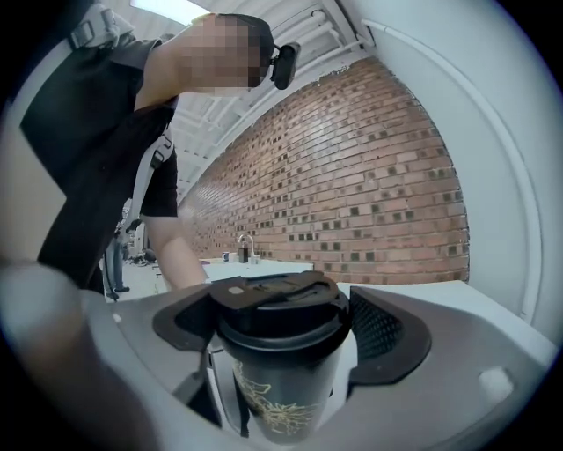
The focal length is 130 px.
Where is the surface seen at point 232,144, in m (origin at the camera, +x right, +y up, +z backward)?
(-0.771, 1.151, -1.721)

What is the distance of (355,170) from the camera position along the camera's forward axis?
66.7 cm

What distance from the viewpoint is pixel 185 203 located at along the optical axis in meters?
3.559

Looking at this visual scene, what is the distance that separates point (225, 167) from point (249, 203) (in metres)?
0.938

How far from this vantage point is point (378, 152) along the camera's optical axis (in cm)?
58.7

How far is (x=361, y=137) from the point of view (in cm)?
64.5

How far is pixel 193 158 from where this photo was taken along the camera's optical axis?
98.24 inches

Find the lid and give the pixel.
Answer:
(282, 308)

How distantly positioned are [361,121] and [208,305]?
40.55 inches

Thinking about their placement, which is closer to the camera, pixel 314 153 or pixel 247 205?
pixel 314 153

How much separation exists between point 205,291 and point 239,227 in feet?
4.383

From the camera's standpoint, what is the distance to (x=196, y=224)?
242.2 centimetres

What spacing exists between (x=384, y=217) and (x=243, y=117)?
1.830 meters

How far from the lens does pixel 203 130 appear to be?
5.785 feet

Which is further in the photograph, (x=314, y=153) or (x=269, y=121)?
(x=269, y=121)

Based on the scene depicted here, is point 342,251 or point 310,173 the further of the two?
point 310,173

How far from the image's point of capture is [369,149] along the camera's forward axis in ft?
2.026

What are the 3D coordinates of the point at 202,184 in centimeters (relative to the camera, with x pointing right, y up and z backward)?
(-169.4, 79.7, -243.3)
